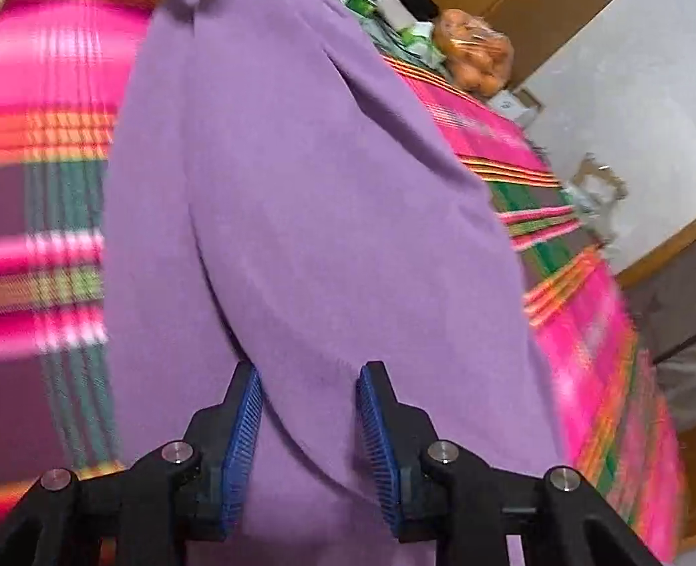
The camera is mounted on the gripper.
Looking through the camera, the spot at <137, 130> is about 153 mm away.
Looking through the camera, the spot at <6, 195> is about 107 mm away.
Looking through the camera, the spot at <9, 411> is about 82 mm away.
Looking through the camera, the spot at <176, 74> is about 180 mm away.
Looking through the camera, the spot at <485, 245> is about 236 mm away.
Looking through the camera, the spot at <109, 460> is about 95 mm away.
